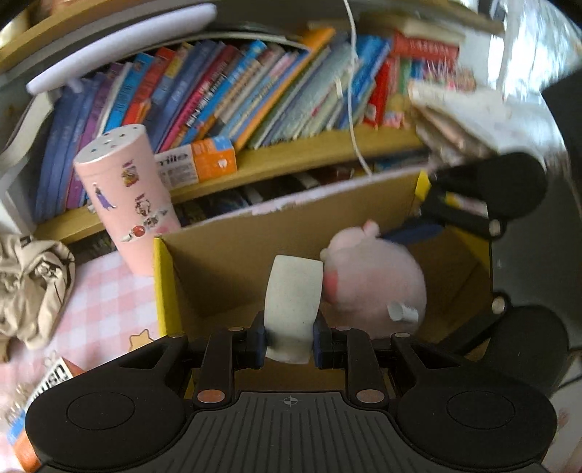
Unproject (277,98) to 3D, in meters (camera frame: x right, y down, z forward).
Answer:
(-0.022, -0.231, 0.363)

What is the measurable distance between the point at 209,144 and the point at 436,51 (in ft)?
1.60

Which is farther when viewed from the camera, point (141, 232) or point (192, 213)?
point (192, 213)

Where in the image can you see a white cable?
(350, 110)

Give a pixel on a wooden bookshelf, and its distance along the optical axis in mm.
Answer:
(309, 153), 401 mm

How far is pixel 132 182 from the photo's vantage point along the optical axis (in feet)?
0.71

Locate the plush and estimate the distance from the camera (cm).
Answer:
(375,287), 15.5 cm

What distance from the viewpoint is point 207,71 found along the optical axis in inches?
11.76

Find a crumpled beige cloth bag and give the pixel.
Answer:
[33,284]

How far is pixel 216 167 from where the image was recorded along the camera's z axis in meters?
0.35

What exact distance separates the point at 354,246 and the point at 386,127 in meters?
0.41

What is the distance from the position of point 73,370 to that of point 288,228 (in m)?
0.25

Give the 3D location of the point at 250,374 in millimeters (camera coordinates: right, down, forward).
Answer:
(-37, 109, 222)

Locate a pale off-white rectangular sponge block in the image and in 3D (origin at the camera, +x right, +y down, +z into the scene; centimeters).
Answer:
(293, 302), at (0.1, 2.6, 13.5)

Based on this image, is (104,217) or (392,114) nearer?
(104,217)

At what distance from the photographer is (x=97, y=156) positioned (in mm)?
186

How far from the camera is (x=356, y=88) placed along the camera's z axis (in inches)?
15.87

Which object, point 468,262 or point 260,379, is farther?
point 260,379

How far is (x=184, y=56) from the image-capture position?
0.889 ft

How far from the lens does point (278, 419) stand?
50 mm

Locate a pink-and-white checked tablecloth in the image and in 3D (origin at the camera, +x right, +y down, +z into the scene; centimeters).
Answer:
(106, 291), at (-23.5, 5.1, 28.3)

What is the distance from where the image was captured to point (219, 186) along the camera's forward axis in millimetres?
361

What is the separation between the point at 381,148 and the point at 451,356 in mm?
429
